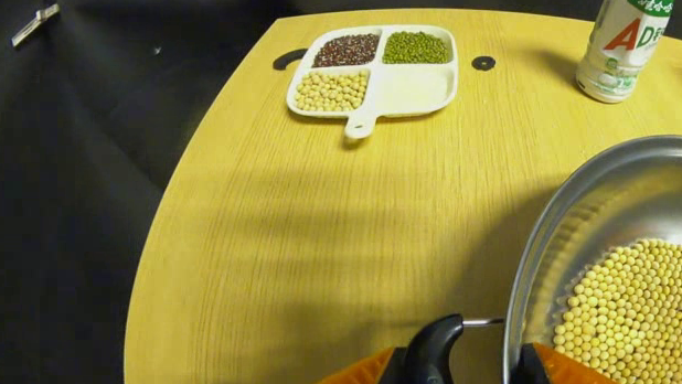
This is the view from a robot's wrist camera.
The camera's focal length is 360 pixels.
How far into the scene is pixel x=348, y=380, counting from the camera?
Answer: The depth is 11.4 cm.
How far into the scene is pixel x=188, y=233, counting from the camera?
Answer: The depth is 27.6 cm.
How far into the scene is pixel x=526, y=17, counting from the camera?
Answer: The depth is 40.5 cm.
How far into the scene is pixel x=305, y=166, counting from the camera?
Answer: The depth is 29.2 cm.
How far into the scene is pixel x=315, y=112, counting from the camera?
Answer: The depth is 30.9 cm.
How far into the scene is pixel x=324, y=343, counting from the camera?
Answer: The depth is 20.3 cm.
